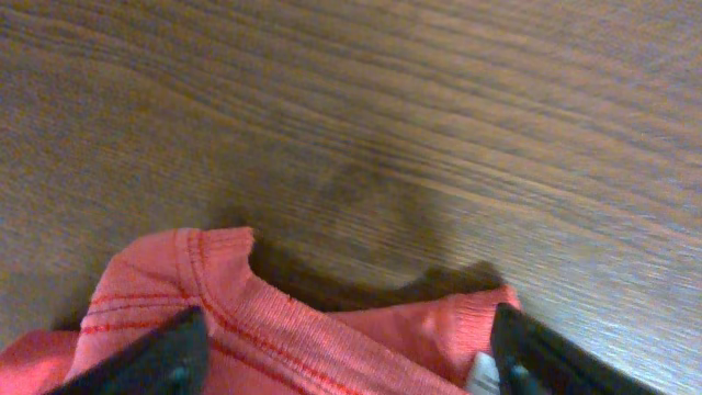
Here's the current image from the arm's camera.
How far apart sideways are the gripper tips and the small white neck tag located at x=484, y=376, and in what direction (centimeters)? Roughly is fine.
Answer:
Close to 4 centimetres right.
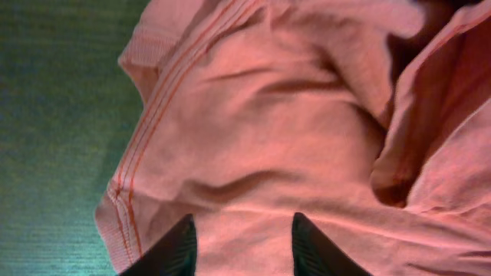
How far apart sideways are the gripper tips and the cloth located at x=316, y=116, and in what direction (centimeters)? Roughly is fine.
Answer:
Close to 4 centimetres right.
